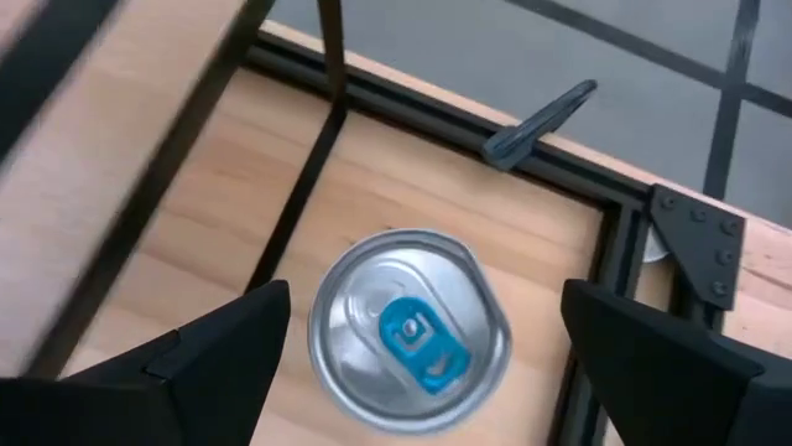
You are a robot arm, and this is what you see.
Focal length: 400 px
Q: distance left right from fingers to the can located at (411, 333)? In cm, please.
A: left: 0.6 cm
